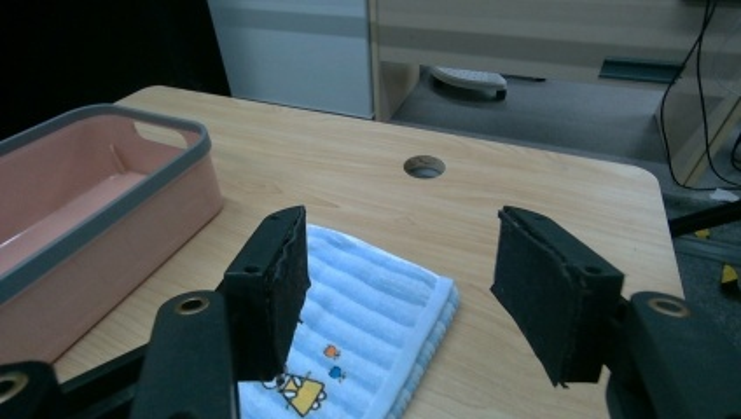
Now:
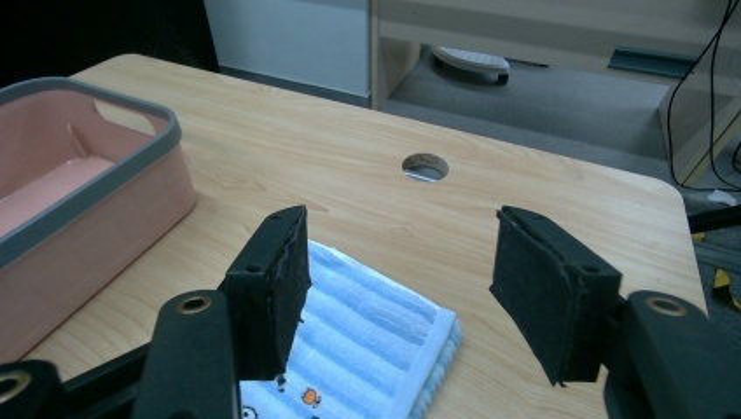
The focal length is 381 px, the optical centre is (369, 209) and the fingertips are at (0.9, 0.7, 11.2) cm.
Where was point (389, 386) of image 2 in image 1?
[397, 340]
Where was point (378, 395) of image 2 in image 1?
[388, 347]
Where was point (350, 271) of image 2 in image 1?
[360, 251]
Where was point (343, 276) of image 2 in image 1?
[355, 256]
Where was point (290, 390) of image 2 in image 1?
[314, 346]
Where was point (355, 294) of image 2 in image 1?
[366, 269]
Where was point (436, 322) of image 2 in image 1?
[436, 287]
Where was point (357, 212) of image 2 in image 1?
[364, 206]
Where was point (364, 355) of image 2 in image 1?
[375, 317]
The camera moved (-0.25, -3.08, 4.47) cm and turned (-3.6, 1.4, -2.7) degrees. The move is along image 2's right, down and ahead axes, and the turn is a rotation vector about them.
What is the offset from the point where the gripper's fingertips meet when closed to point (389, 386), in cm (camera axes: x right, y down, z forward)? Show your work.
Same point in image 1: (397, 340)
Lens distortion: small
Corrected for the turn = (397, 340) rotated by (3.6, -1.4, 2.7) degrees = (382, 315)
Shift in y = 315 − 386 = -71 px
Pixels from centre = 315 − 209 = 106 px
Depth = (focal length × move down − pixels from centre × move ahead) / shift = (381 × (-3.08) − 106 × 4.47) / (-71) = (-1173.48 − 473.82) / (-71) = -1647.3 / (-71) = 23.2 cm
Right of the camera = (x − centre x) × depth / focal length = (389 − 369) × 23.2 / 381 = 1.2 cm
Down from the camera = (y − centre y) × depth / focal length = (386 − 209) × 23.2 / 381 = 10.8 cm
Offset = (right, down, depth) − fingertips = (1.2, 10.8, 23.2) − (0.9, 0.7, 11.2) = (0.3, 10.1, 12.0) cm
If I closed now, would that point be between the fingertips? no
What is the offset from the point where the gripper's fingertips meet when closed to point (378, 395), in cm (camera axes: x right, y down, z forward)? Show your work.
Same point in image 1: (388, 347)
Lens distortion: small
Corrected for the turn = (388, 347) rotated by (3.6, -1.4, 2.7) degrees = (373, 321)
Shift in y = 321 − 395 = -74 px
Pixels from centre = 321 − 209 = 112 px
Depth = (focal length × move down − pixels from centre × move ahead) / shift = (381 × (-3.08) − 112 × 4.47) / (-74) = (-1173.48 − 500.64) / (-74) = -1674.12 / (-74) = 22.6 cm
Right of the camera = (x − centre x) × depth / focal length = (378 − 369) × 22.6 / 381 = 0.5 cm
Down from the camera = (y − centre y) × depth / focal length = (395 − 209) × 22.6 / 381 = 11.0 cm
Offset = (right, down, depth) − fingertips = (0.5, 11.0, 22.6) − (0.9, 0.7, 11.2) = (-0.4, 10.3, 11.4) cm
If I closed now, would that point be between the fingertips? no
